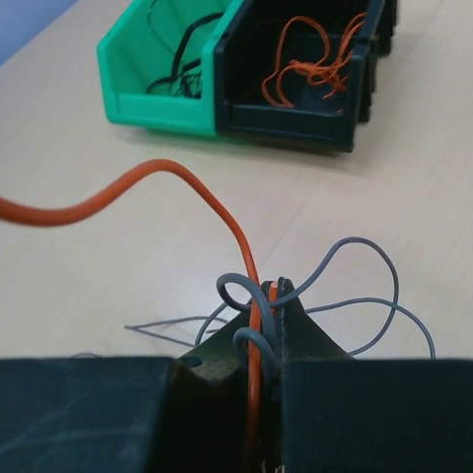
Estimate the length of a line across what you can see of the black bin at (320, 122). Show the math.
Physical size ~ 12.4 cm
Edge pixels: (215, 75), (374, 75)
Apparent size = 374 - 215 = 159 px
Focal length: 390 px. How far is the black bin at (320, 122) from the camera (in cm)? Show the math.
Depth = focal length * physical size / apparent size = 390 * 12.4 / 159 = 30.4 cm
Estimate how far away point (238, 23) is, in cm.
31.3
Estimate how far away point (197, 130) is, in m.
0.330
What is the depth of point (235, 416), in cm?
5.1
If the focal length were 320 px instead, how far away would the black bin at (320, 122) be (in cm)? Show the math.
Depth = focal length * physical size / apparent size = 320 * 12.4 / 159 = 25.0 cm
